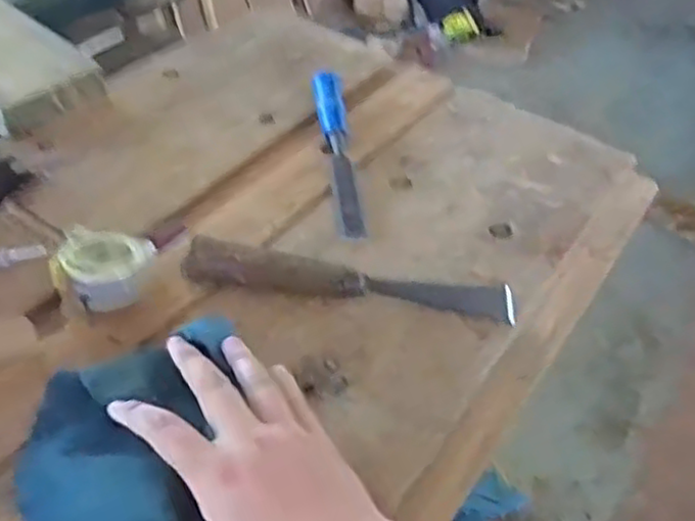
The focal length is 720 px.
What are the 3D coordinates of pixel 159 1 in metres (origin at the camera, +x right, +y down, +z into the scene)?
(-0.267, -0.368, 1.017)

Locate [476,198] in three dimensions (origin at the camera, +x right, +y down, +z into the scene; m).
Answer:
(0.119, -0.057, 0.661)

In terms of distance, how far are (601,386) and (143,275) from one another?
125.9cm

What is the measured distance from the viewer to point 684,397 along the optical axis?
5.157 feet

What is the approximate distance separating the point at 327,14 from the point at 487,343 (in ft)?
7.766

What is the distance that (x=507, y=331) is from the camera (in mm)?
545

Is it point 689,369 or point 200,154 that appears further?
point 689,369

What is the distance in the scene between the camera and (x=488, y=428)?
1.632 ft

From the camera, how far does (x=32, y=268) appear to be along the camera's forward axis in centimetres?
54.5

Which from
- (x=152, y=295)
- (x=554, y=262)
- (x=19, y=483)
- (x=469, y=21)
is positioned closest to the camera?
(x=19, y=483)

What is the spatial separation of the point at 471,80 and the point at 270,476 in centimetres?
238.3

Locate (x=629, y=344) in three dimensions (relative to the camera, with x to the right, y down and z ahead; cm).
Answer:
(63.8, 19.1, 162.2)

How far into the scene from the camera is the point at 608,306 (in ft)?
5.455

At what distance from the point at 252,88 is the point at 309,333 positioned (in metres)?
0.324

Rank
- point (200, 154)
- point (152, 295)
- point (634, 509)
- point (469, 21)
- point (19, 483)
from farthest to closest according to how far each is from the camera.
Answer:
point (469, 21), point (634, 509), point (200, 154), point (152, 295), point (19, 483)

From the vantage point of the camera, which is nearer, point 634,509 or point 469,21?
point 634,509

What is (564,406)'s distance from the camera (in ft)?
4.900

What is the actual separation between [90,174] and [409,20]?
209.8 cm

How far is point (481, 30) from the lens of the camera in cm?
249.7

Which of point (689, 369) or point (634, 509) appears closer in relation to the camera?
point (634, 509)

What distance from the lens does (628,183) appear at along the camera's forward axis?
686mm

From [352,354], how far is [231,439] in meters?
0.150

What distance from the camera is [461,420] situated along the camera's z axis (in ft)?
1.617
